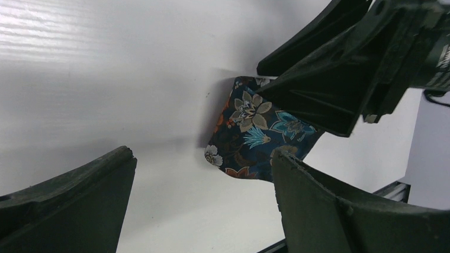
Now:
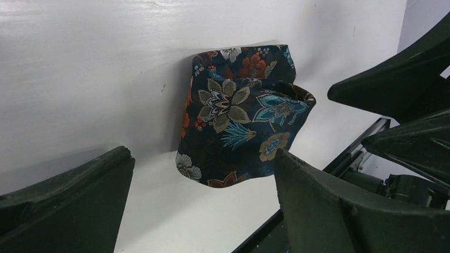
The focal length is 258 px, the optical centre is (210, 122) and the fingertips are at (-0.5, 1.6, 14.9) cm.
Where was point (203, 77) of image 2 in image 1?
[240, 90]
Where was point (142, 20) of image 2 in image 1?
[202, 45]
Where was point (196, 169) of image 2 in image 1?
[219, 157]
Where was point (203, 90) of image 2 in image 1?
[238, 99]
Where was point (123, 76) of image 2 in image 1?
[175, 80]
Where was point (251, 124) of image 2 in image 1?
[268, 131]
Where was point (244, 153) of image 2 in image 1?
[258, 154]
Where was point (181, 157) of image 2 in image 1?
[210, 147]
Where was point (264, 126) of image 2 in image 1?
[278, 136]
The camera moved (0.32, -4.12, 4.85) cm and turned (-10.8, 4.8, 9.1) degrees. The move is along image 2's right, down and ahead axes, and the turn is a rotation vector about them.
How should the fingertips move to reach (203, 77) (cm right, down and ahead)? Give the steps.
Match in image 1: (240, 90)
Lens distortion: small
Corrected for the turn = (240, 90) rotated by (10.8, -4.8, -9.1) degrees = (210, 36)
Parallax in y = 36 - 77 = -41 px
Pixels from centre = 36 - 122 = -86 px
Depth = (focal length * move down - pixels from centre * move ahead) / parallax = (258 * (-4.12) - (-86) * 4.85) / (-41) = (-1062.96 - (-417.1)) / (-41) = -645.86 / (-41) = 15.8 cm
Right of the camera = (x - centre x) * depth / focal length = (203 - 210) * 15.8 / 258 = -0.4 cm
Down from the camera = (y - centre y) * depth / focal length = (77 - 122) * 15.8 / 258 = -2.8 cm
Offset = (right, down, depth) - fingertips = (-0.4, -2.8, 15.8) - (-0.5, 1.6, 14.9) = (0.1, -4.4, 0.9) cm
Is that point where the fingertips would close? no
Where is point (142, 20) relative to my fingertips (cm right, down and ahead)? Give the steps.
Match in image 1: (202, 45)
Lens distortion: small
Corrected for the turn = (202, 45) rotated by (10.8, -4.8, -9.1) degrees = (162, -8)
Parallax in y = -8 - 20 = -28 px
Pixels from centre = -8 - 122 = -130 px
Depth = (focal length * move down - pixels from centre * move ahead) / parallax = (258 * (-4.12) - (-130) * 4.85) / (-28) = (-1062.96 - (-630.5)) / (-28) = -432.46 / (-28) = 15.4 cm
Right of the camera = (x - centre x) * depth / focal length = (142 - 210) * 15.4 / 258 = -4.1 cm
Down from the camera = (y - centre y) * depth / focal length = (20 - 122) * 15.4 / 258 = -6.1 cm
Offset = (right, down, depth) - fingertips = (-4.1, -6.1, 15.4) - (-0.5, 1.6, 14.9) = (-3.6, -7.7, 0.5) cm
Is that point where the fingertips would close? no
